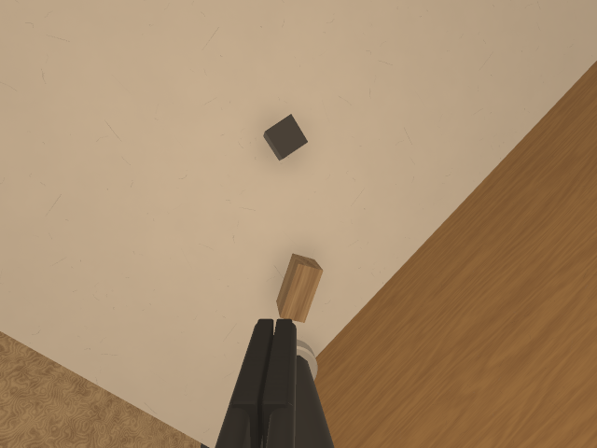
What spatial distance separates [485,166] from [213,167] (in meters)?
0.417

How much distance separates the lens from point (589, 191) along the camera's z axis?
0.530 meters

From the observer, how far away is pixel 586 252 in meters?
0.459

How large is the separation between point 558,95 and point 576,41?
3.22 inches

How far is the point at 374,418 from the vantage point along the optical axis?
530 mm

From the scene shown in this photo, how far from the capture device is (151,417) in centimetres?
47.4

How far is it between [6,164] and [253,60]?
31.1 cm

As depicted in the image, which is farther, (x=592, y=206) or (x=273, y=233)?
(x=592, y=206)

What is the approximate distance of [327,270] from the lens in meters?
0.394

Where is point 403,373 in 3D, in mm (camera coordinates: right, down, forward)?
(224, 319, 551)

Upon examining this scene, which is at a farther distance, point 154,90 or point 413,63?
point 413,63

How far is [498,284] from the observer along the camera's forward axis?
1.754ft

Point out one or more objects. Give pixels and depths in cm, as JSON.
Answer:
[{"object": "block", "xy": [298, 287], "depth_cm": 33.9}, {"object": "cube", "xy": [284, 137], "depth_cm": 31.1}]

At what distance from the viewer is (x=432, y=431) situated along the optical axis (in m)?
0.443

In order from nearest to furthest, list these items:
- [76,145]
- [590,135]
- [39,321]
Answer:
1. [76,145]
2. [39,321]
3. [590,135]

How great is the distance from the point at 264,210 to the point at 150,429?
448 mm

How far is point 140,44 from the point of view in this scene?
0.980ft

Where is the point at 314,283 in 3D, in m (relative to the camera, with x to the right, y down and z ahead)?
(0.022, 0.078, 0.342)
